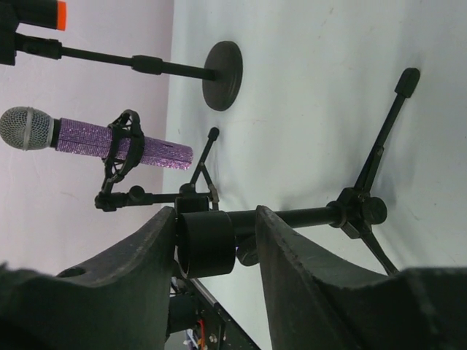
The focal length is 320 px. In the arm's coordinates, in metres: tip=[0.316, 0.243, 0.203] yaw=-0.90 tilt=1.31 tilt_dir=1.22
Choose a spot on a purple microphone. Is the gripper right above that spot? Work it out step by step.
Purple microphone: at (31, 131)
Going straight down, the gripper lands at: (224, 212)
Gap right in the image ≈ -0.261 m
Gap up in the image ≈ 0.082 m
Image right, in the arm's axes = (cos(yaw), sin(yaw)) = (cos(-0.90), sin(-0.90)) = (0.622, -0.783)
Image up, in the arm's axes = (-sin(yaw), cos(yaw)) = (0.783, 0.622)
Move = gap right × image right + gap up × image up = -0.261 × (0.622, -0.783) + 0.082 × (0.783, 0.622) = (-0.098, 0.255) m
Target = tip + move = (0.316, 0.243) + (-0.098, 0.255) = (0.218, 0.498) m
Length of the move = √((-0.098)² + 0.255²) = 0.273 m
Lined up (within 0.02 m)? 0.273 ≥ 0.02, so no
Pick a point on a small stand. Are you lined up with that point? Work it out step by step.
Small stand: at (113, 200)
Going straight down, the gripper lands at: (224, 212)
Gap right in the image ≈ -0.317 m
Gap up in the image ≈ 0.008 m
Image right, in the arm's axes = (cos(yaw), sin(yaw)) = (cos(-0.90), sin(-0.90)) = (0.622, -0.783)
Image up, in the arm's axes = (-sin(yaw), cos(yaw)) = (0.783, 0.622)
Move = gap right × image right + gap up × image up = -0.317 × (0.622, -0.783) + 0.008 × (0.783, 0.622) = (-0.191, 0.253) m
Target = tip + move = (0.316, 0.243) + (-0.191, 0.253) = (0.125, 0.496) m
Length of the move = √((-0.191)² + 0.253²) = 0.317 m
Lined up (within 0.02 m)? 0.317 ≥ 0.02, so no
